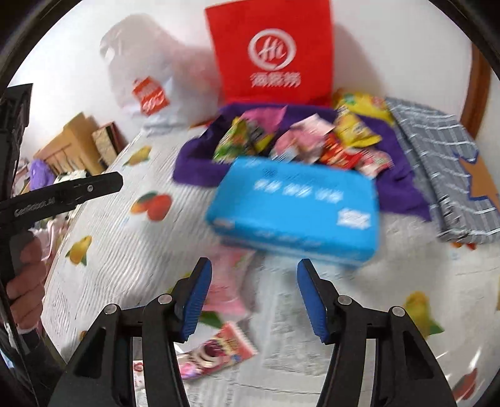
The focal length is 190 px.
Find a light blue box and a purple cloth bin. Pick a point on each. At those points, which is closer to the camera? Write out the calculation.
Light blue box: pixel (294, 210), depth ~ 15.9 cm
Purple cloth bin: pixel (194, 163), depth ~ 25.4 cm
Comparison: 15.9 < 25.4
Closer: light blue box
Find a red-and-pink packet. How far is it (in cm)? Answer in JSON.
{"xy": [216, 351], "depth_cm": 12.6}
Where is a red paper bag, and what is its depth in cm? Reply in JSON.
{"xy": [272, 53], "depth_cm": 26.2}
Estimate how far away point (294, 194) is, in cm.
16.7
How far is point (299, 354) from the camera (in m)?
0.134
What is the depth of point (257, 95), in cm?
34.6
